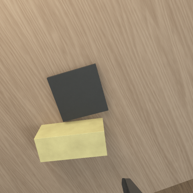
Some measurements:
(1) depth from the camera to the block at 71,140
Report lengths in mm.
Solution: 321 mm
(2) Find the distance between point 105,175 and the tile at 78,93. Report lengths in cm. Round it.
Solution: 21 cm
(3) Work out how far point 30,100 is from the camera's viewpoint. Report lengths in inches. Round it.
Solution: 14 in
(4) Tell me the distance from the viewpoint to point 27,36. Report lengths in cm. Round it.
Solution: 31 cm
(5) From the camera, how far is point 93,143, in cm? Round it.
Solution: 32 cm
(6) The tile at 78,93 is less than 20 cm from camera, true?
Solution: no
